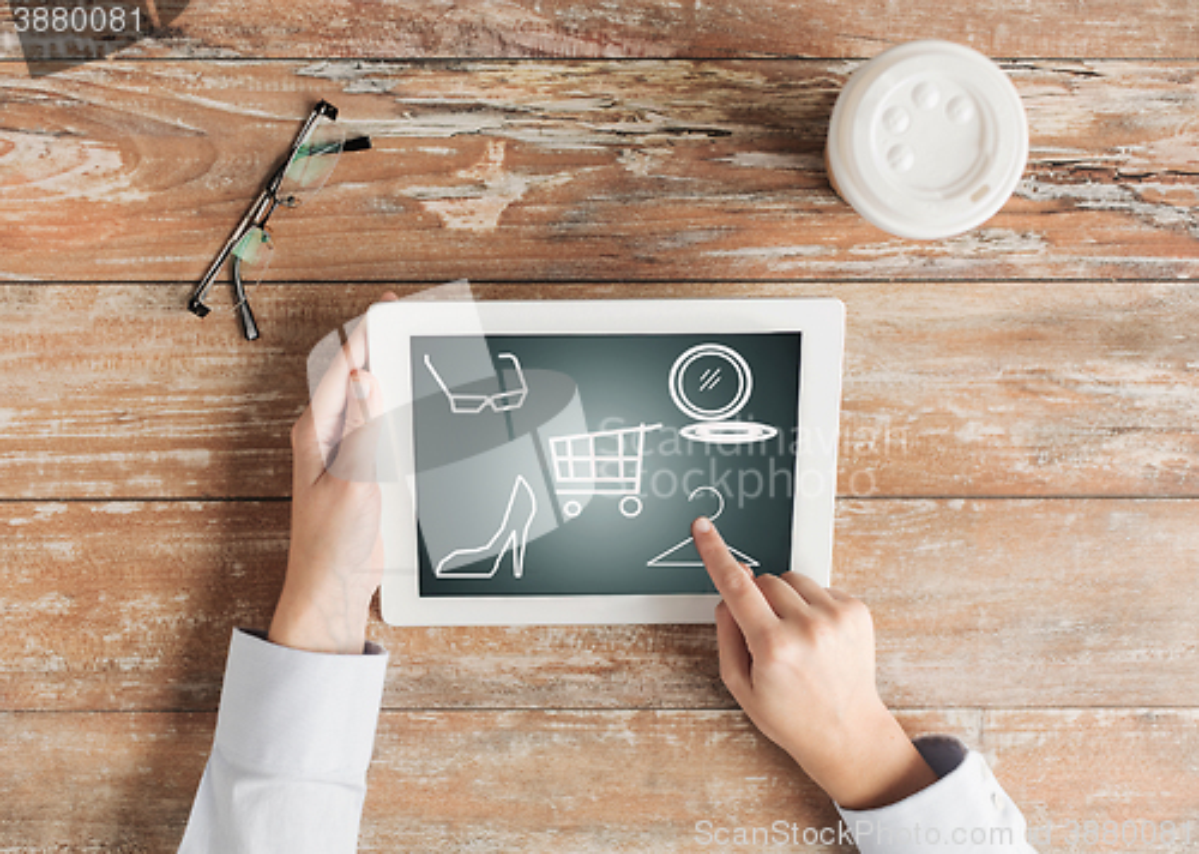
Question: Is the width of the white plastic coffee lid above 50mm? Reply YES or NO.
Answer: YES

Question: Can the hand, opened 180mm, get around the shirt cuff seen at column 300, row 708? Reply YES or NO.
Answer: YES

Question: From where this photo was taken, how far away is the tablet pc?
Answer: ~443mm

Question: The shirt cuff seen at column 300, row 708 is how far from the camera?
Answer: ~435mm

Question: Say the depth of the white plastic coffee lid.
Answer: ~407mm

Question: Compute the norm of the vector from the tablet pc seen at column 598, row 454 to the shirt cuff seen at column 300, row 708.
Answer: ~200mm

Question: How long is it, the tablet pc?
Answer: ~240mm

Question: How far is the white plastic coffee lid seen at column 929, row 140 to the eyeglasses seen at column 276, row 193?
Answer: ~330mm

